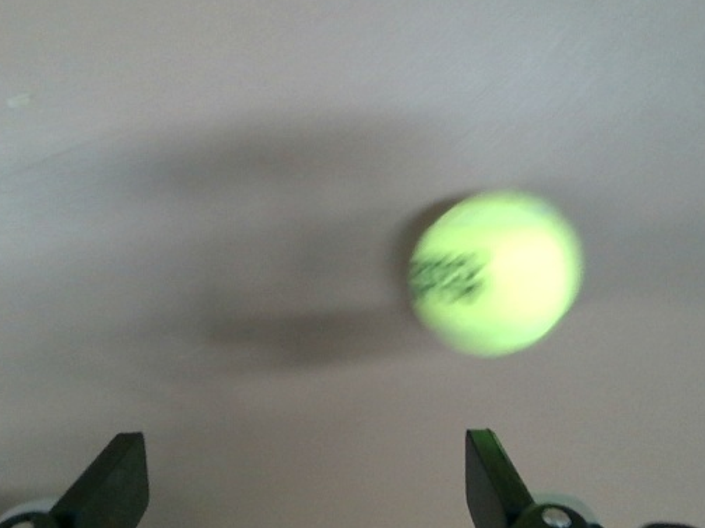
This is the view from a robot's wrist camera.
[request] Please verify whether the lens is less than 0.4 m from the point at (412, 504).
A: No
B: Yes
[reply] B
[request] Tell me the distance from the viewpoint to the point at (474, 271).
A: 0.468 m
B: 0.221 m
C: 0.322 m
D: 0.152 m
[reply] B
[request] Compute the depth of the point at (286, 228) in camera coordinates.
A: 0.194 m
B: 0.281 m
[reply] B
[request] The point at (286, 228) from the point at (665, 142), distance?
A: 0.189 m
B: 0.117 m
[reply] A
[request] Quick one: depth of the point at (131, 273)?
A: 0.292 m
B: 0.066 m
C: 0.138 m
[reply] A
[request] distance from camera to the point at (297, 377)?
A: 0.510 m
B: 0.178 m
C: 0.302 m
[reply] C
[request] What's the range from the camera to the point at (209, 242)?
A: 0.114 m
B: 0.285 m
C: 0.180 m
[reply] B
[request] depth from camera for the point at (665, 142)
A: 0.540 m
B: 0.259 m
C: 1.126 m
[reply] B
